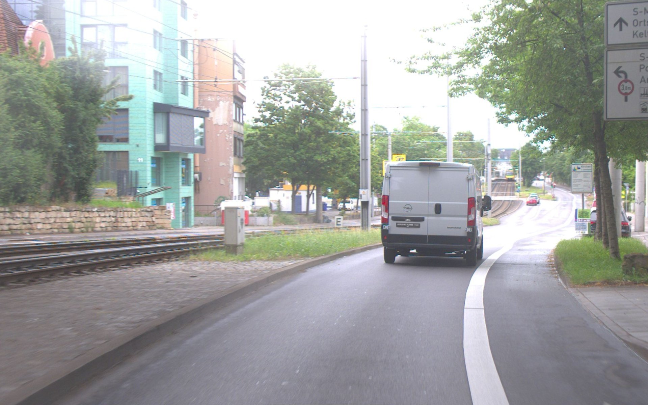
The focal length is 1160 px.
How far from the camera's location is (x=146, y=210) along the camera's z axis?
6566cm

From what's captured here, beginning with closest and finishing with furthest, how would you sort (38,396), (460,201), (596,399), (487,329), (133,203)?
(38,396) → (596,399) → (487,329) → (460,201) → (133,203)

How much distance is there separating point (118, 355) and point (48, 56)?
5189 centimetres

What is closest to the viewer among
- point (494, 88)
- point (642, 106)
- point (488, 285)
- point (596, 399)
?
point (596, 399)

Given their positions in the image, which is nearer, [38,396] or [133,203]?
[38,396]

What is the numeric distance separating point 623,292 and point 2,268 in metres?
11.0

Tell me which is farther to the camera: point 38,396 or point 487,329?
point 487,329

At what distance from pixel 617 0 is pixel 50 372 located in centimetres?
1829

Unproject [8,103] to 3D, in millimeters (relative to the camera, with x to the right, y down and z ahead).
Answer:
(-13531, -4063, 49871)

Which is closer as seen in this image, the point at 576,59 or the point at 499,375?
the point at 499,375

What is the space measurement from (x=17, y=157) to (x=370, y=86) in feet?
60.7

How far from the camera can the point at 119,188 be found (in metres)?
71.8

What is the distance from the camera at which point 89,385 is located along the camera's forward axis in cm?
855

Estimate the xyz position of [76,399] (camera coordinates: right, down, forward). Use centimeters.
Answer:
(-171, 139, 802)

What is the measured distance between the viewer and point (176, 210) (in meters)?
71.1

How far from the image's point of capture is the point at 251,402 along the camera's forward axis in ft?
26.5

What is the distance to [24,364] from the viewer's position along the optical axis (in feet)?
29.1

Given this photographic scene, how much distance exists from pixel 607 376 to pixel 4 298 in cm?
842

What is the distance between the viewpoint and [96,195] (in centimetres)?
6060

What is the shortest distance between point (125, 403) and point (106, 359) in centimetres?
140

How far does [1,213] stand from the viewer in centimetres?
4932

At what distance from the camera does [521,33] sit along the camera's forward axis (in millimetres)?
24736

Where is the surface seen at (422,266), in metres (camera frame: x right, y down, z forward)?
(2.08, 1.39, 23.95)
